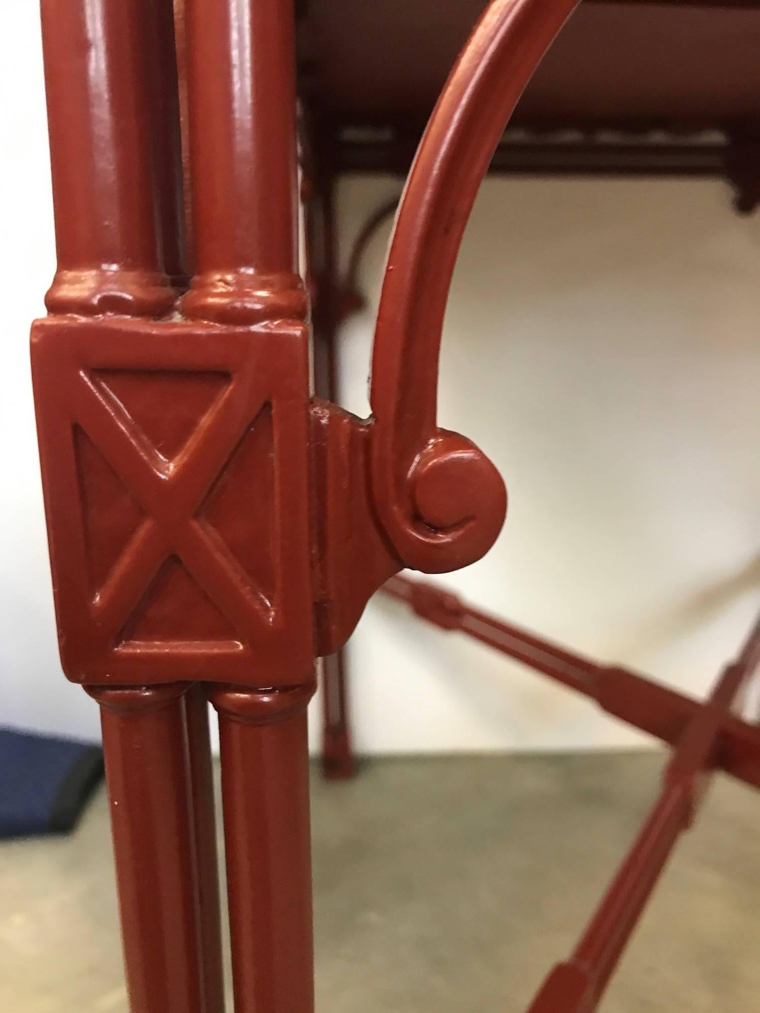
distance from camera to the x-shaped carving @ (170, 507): 0.19 metres
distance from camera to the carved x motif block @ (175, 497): 0.19 metres
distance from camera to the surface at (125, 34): 0.19 metres
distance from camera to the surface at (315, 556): 0.20 metres
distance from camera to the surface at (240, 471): 0.19 metres
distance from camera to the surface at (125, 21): 0.18 metres
